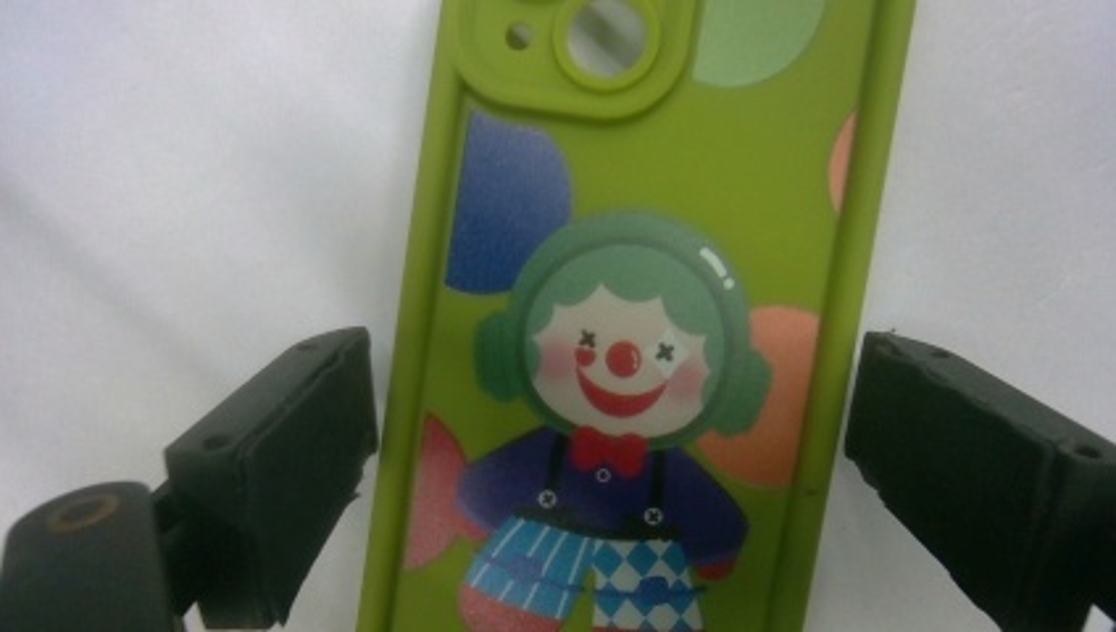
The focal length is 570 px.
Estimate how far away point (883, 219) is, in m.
0.104
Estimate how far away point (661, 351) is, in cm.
8.4
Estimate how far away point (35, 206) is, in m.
0.109
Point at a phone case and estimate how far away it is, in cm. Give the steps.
Pixel: (656, 143)
Opposite edges: (406, 283), (855, 345)
Size in the image = √((855 - 406)² + (345 - 283)²) = 453 px
Real size ≈ 6.8 cm
Distance = focal length × real size / size in the image = 570 × 6.8 / 453 = 8.6 cm
